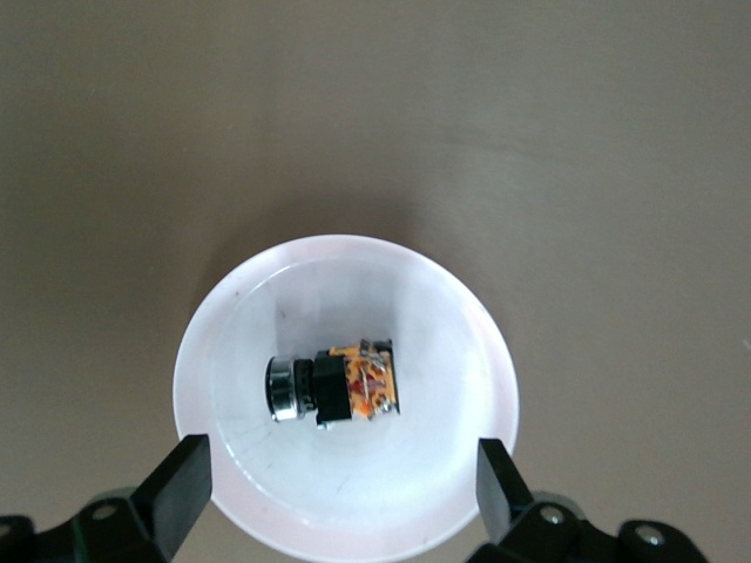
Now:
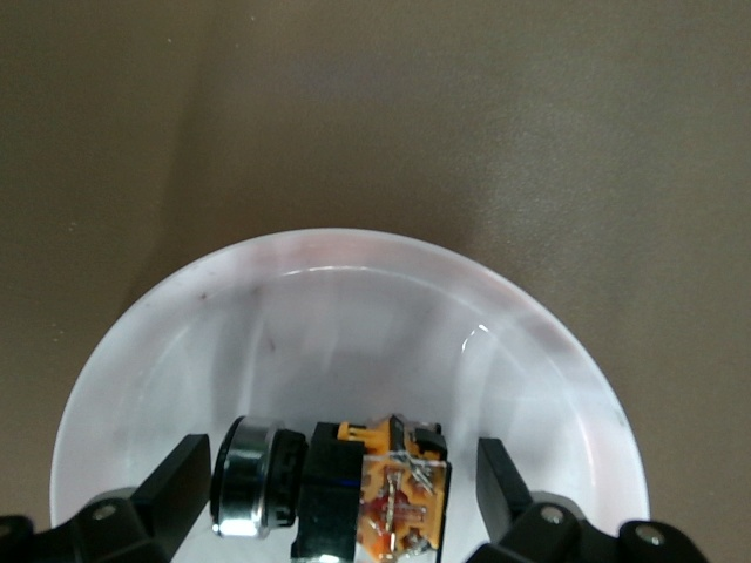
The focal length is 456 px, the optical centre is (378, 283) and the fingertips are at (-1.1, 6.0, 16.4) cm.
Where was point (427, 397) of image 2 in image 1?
[379, 323]
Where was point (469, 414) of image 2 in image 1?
[406, 328]
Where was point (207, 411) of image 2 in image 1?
[252, 360]
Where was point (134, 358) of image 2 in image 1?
[205, 338]
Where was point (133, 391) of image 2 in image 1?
[208, 358]
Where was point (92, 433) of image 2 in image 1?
[190, 389]
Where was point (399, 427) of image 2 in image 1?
[366, 344]
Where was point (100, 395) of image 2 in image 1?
[191, 364]
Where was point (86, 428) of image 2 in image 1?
[186, 388]
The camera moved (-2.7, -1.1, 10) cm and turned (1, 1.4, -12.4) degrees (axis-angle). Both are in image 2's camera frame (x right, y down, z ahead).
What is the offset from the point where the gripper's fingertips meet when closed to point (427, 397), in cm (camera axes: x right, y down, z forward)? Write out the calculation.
Match in image 1: (379, 323)
Lens distortion: small
Without the rotation = (379, 323) rotated by (-1, -1.4, 12.4) degrees = (358, 329)
Disparity in x = 358 − 427 = -69 px
Pixels from centre = 358 − 378 = -20 px
Depth = (focal length × move right − pixels from centre × move ahead) ÷ disparity = (456 × (-2.7) − (-20) × 10) ÷ (-69) = (-1231.2 − (-200)) ÷ (-69) = -1031.2 ÷ (-69) = 14.9 cm
Right of the camera = (x − centre x) × depth ÷ focal length = (427 − 378) × 14.9 ÷ 456 = 1.6 cm
Down from the camera = (y − centre y) × depth ÷ focal length = (397 − 283) × 14.9 ÷ 456 = 3.7 cm
Offset = (right, down, depth) − fingertips = (1.6, 3.7, 14.9) − (-1.1, 6.0, 16.4) = (2.7, -2.3, -1.5) cm
Is that point where the fingertips would close? no
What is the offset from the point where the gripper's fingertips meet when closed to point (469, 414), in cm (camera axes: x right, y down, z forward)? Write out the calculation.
Match in image 1: (406, 328)
Lens distortion: small
Without the rotation = (406, 328) rotated by (-1, -1.4, 12.4) degrees = (384, 340)
Disparity in x = 384 − 469 = -85 px
Pixels from centre = 384 − 378 = 6 px
Depth = (focal length × move right − pixels from centre × move ahead) ÷ disparity = (456 × (-2.7) − 6 × 10) ÷ (-85) = (-1231.2 − 60) ÷ (-85) = -1291.2 ÷ (-85) = 15.2 cm
Right of the camera = (x − centre x) × depth ÷ focal length = (469 − 378) × 15.2 ÷ 456 = 3.0 cm
Down from the camera = (y − centre y) × depth ÷ focal length = (414 − 283) × 15.2 ÷ 456 = 4.4 cm
Offset = (right, down, depth) − fingertips = (3.0, 4.4, 15.2) − (-1.1, 6.0, 16.4) = (4.1, -1.6, -1.2) cm
Is that point where the fingertips would close? maybe
